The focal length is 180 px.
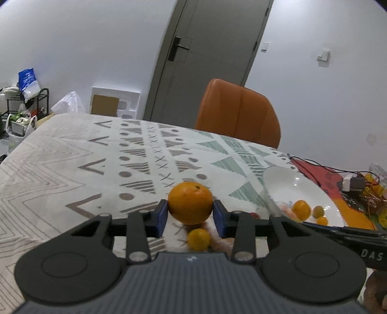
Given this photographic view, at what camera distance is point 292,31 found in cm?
100.8

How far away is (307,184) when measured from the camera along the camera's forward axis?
13.73 inches

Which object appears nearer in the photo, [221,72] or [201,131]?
[201,131]

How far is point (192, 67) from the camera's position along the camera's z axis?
57.73 inches

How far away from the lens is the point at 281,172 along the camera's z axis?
348 millimetres

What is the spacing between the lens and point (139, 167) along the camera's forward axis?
273 mm

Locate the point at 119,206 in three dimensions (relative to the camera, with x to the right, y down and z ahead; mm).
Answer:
(-84, 53, 192)

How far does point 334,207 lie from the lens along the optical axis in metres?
0.28

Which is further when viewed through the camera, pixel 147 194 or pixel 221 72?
pixel 221 72

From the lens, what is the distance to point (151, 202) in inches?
8.43

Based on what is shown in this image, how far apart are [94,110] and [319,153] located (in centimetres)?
175.0

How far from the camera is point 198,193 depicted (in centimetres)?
14.5

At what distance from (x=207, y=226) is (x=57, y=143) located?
0.939ft

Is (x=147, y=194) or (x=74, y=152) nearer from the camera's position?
(x=147, y=194)

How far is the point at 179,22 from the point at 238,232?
167.0cm

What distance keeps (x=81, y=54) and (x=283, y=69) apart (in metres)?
1.70

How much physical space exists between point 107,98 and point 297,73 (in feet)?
5.08

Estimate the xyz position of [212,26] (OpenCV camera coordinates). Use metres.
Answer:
(0.184, -1.213, 1.275)

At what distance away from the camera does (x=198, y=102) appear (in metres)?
1.66

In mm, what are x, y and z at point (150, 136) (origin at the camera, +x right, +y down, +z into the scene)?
(-88, -53, 377)

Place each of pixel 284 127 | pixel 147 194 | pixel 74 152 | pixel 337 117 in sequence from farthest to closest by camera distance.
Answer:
pixel 284 127, pixel 337 117, pixel 74 152, pixel 147 194

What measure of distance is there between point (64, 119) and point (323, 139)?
3.889ft

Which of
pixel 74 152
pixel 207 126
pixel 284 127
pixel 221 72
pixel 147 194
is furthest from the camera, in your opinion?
pixel 221 72
